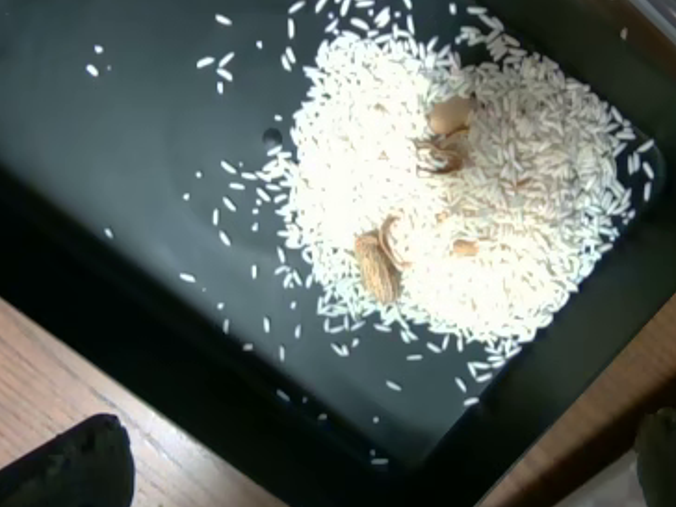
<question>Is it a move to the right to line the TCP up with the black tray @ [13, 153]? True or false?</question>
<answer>False.</answer>
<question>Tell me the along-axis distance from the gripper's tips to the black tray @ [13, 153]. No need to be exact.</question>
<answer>Approx. 16 centimetres.</answer>
